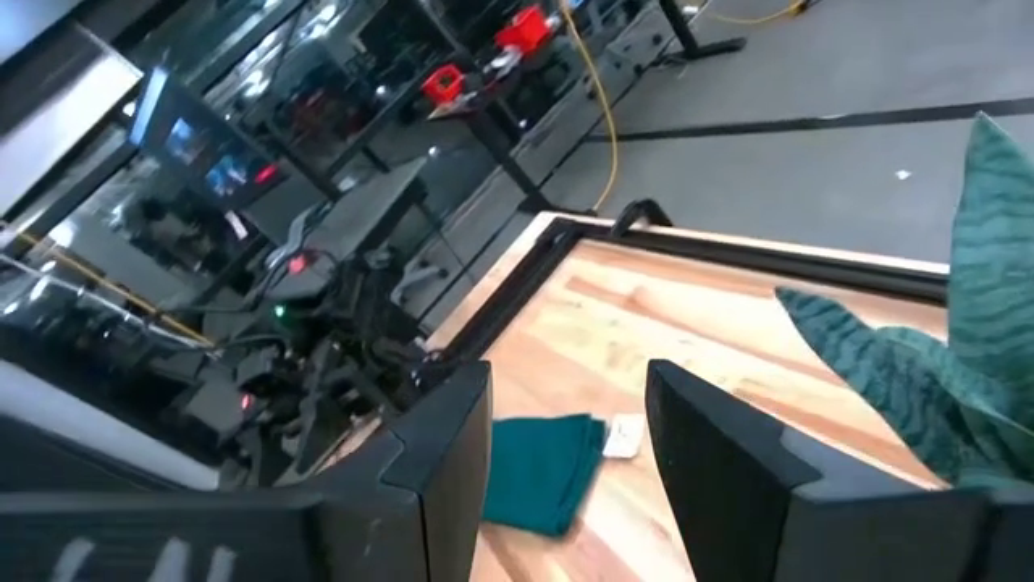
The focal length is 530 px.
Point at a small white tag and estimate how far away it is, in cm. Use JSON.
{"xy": [630, 422], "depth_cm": 54.4}
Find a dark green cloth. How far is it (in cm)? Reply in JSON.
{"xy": [546, 450], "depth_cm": 57.6}
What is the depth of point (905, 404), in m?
0.245
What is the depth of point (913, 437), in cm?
24.0
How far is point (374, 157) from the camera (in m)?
3.746
